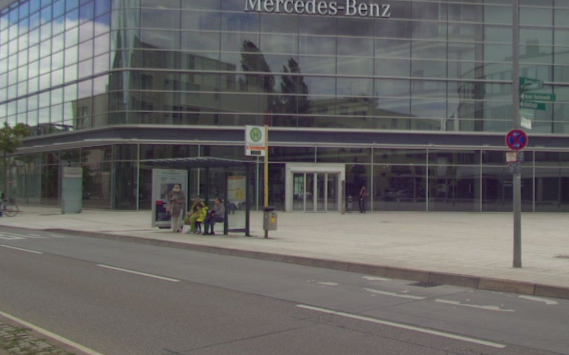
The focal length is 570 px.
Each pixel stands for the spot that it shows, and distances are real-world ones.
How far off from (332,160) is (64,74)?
19905 mm

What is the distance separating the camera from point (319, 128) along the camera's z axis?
3598cm

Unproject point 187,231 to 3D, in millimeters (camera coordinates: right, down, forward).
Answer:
(-2749, 1507, 16983)

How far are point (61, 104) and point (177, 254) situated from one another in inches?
1313

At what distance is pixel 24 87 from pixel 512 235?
42493 millimetres

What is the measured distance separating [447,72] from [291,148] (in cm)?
1112

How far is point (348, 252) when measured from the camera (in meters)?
11.5

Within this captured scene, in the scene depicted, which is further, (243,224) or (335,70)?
(335,70)

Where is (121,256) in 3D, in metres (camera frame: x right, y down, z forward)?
(-3.18, 1.52, 11.84)

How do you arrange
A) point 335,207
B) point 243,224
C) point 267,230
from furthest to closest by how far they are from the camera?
point 335,207 → point 243,224 → point 267,230

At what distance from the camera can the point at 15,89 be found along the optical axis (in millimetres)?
48685

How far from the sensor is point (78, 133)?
120 feet

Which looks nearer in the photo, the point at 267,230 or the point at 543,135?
the point at 267,230

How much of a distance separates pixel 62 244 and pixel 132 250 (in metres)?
2.42

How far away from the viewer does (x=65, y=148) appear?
169ft

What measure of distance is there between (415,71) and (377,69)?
252 centimetres

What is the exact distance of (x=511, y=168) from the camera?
58.3 metres

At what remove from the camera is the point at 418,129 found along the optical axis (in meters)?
35.7

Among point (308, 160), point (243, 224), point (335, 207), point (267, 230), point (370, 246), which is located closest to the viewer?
point (370, 246)

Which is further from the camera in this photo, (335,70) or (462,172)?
(462,172)

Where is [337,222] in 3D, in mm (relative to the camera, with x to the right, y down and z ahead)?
(2108, 1735, 22226)

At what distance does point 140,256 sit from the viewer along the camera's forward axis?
12.0 metres

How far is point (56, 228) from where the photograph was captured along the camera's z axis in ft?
65.0
